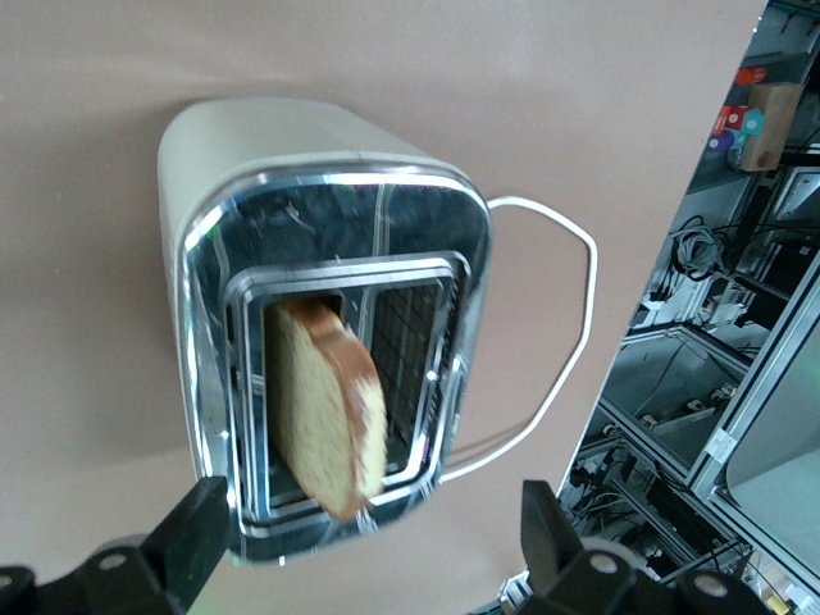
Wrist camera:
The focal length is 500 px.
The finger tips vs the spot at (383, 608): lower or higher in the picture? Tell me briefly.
In the picture, the finger tips appear higher than the spot at (383, 608).
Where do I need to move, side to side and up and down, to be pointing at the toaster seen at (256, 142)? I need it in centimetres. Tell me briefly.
Roughly 5.7 cm to the left and 12.6 cm up.
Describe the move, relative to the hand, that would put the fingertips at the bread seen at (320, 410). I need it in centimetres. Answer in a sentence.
The move is 3.1 cm to the left, 0.6 cm up and 6.6 cm forward.
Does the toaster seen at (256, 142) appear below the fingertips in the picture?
No.
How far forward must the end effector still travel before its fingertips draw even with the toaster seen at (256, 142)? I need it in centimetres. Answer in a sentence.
That'd be 6.7 cm.
